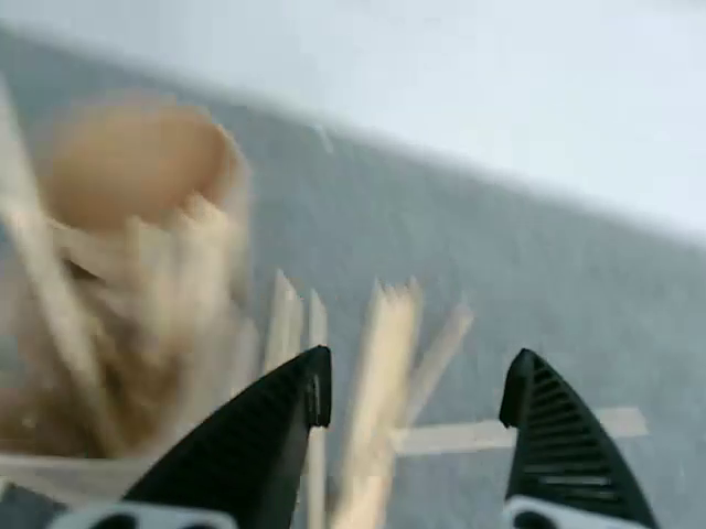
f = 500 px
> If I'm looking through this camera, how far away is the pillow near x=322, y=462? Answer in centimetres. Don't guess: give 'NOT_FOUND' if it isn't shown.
NOT_FOUND
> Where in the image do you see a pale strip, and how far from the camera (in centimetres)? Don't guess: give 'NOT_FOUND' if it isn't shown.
x=474, y=435, 32.5 centimeters
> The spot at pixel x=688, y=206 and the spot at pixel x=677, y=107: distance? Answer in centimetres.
Roughly 11.1 centimeters in a straight line.
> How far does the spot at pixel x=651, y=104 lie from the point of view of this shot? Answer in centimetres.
That's 40.7 centimeters.
